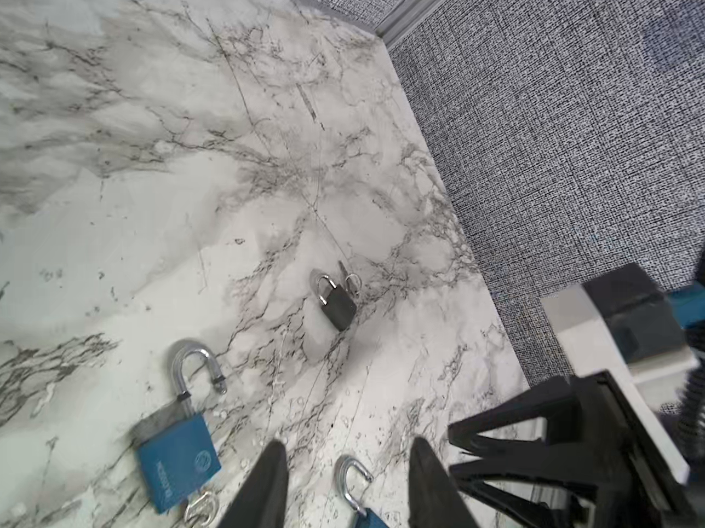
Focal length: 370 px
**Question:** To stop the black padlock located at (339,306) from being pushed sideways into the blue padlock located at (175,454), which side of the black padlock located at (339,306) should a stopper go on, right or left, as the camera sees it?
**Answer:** Left

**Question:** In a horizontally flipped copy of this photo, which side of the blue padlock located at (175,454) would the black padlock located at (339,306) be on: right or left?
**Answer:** Left

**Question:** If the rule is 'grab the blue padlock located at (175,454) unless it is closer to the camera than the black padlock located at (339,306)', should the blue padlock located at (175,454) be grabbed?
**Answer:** No

